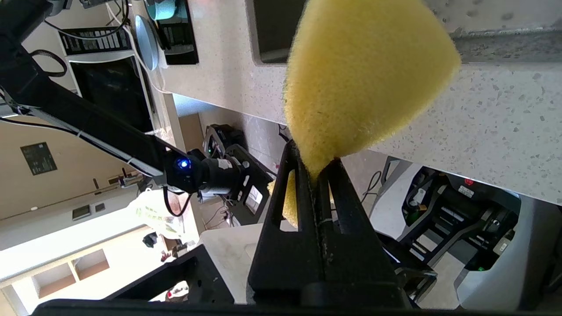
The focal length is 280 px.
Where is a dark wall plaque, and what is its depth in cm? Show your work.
Position in the image: (36, 152)
Opposite edges: (33, 144), (45, 172)
Size in pixels = sqrt((45 - 33)**2 + (172 - 144)**2) = 30 px
Actual size ~ 28.8 cm
Depth = focal length * actual size / size in pixels = 280 * 28.8 / 30 = 268.8 cm
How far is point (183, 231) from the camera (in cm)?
180.1
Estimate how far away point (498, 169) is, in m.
0.242
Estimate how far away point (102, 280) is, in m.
4.632
